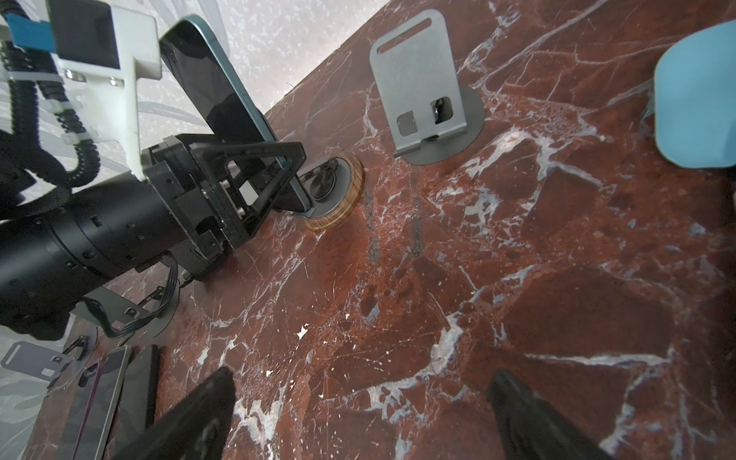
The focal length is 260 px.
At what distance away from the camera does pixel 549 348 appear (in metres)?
0.147

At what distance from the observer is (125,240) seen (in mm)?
165

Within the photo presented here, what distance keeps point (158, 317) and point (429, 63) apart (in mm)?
482

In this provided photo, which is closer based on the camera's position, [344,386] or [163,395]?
[344,386]

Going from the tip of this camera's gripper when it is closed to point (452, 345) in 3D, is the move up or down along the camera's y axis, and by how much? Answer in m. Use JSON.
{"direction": "down", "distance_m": 0.021}

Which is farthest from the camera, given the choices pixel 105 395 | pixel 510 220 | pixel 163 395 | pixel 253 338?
pixel 105 395

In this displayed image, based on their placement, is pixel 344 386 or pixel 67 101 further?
pixel 344 386

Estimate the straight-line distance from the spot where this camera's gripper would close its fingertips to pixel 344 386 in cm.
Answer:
12.6

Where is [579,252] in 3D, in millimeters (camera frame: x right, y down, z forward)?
(134, 12, 157)

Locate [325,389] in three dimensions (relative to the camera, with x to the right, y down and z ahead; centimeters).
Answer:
(-2.7, 12.0, 21.1)

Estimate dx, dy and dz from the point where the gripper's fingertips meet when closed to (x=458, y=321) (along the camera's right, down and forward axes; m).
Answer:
(0.070, 0.007, 0.084)

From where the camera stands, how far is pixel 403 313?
0.658ft

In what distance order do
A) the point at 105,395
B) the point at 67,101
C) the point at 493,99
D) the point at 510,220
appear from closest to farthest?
1. the point at 67,101
2. the point at 510,220
3. the point at 493,99
4. the point at 105,395

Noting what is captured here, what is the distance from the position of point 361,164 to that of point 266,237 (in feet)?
0.491

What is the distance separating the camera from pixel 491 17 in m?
0.268

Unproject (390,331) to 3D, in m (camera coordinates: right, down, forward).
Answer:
(0.024, 0.072, 0.201)

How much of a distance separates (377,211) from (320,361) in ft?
0.448

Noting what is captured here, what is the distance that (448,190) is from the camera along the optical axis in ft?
0.722

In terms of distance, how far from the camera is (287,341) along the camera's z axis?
0.251 meters

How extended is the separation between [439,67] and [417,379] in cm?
20.8

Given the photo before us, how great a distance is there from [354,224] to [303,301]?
8.8 cm

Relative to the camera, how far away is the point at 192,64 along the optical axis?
0.583ft

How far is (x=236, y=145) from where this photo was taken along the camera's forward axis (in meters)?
0.173

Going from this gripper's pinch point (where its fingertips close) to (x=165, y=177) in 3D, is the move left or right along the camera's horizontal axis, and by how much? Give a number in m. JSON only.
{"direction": "left", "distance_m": 0.111}

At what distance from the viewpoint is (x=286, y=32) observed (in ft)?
1.413

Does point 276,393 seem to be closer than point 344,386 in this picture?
No

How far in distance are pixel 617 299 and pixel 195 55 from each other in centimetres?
28.7
